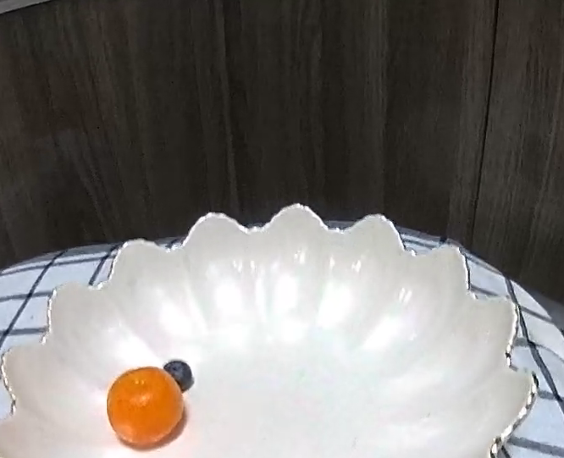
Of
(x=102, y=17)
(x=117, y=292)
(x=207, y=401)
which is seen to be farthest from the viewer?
(x=102, y=17)

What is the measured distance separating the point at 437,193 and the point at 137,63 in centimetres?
39.2

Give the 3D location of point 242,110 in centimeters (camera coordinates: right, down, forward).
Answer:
(-5.5, -16.7, 71.6)

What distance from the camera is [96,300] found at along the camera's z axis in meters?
0.335

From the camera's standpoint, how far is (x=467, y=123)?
18.61 inches

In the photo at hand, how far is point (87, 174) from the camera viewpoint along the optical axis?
0.620 m

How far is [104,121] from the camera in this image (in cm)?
61.7

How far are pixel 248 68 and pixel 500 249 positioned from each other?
39.5 cm

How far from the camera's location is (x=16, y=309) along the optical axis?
427mm

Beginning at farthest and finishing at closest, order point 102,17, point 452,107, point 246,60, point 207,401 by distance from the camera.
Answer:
1. point 246,60
2. point 102,17
3. point 452,107
4. point 207,401

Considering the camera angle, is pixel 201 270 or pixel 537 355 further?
pixel 201 270

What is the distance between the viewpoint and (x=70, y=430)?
26.8 cm

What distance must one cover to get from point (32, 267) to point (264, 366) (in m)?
0.304

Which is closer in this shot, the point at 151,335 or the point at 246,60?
the point at 151,335

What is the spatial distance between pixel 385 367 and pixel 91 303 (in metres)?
0.198

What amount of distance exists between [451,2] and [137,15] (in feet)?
1.198

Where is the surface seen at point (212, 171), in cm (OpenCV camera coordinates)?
(-10.0, -8.7, 75.9)

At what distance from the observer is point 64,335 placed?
308 mm

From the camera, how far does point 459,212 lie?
1.685 feet

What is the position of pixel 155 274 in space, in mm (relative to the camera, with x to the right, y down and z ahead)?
(-89, 29, 364)

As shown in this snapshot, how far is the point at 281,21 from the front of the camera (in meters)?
0.603

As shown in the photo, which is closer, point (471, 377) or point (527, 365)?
point (471, 377)

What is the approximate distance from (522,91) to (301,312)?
27.6 cm
